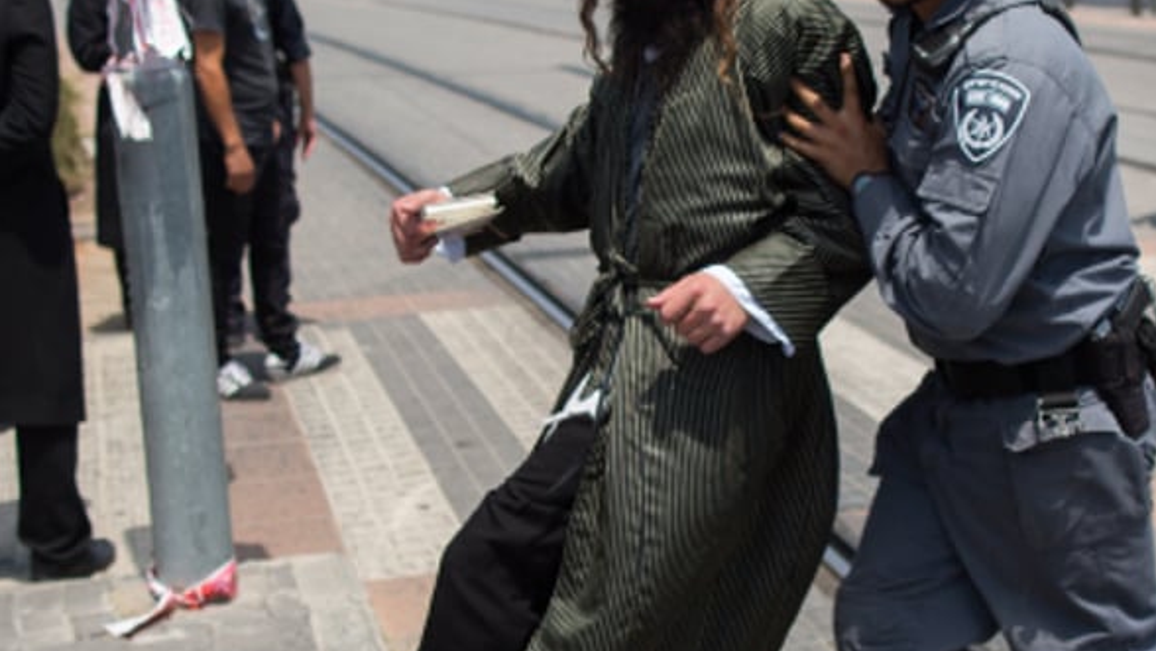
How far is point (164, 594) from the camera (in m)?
5.148
